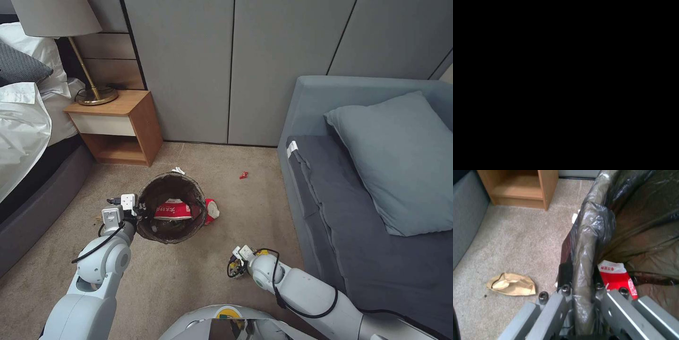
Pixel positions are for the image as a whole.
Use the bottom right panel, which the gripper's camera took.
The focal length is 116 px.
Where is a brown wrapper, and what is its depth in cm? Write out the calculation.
Location: (510, 284)
Opposite edges: (486, 284), (535, 284)
Span in the image = 535 - 486 = 49 px
Real span ~ 22.4 cm
Depth = focal length * real span / span in the image = 116 * 22.4 / 49 = 53.0 cm
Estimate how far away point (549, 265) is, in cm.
58.0
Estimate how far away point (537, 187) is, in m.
0.778
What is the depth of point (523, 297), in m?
0.513
